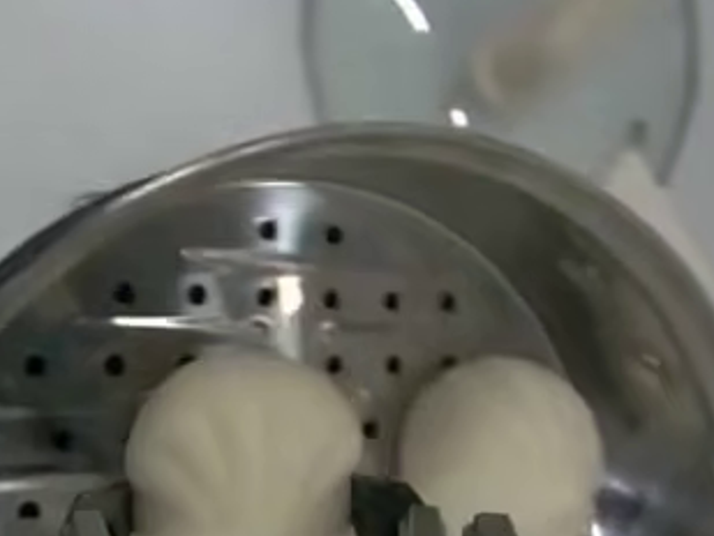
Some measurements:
Q1. Measure the point at (430, 160) to the perforated tray located at (262, 301), straight line.
A1. 0.080m

Q2. Find the cover. Give the pixel, then the depth in meters.
A2. (481, 1), 0.485m

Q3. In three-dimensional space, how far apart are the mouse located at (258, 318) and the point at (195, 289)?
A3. The camera can't see the mouse from here.

Q4. Looking at this photo, what's the depth of the steamed baozi located at (239, 442)?
A4. 0.215m

Q5. What's the depth to the steamer located at (666, 382)?
A5. 0.281m

Q6. Please tell me the depth of the point at (456, 10) as seen from the camera.
A6. 0.476m

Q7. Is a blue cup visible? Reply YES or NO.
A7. NO

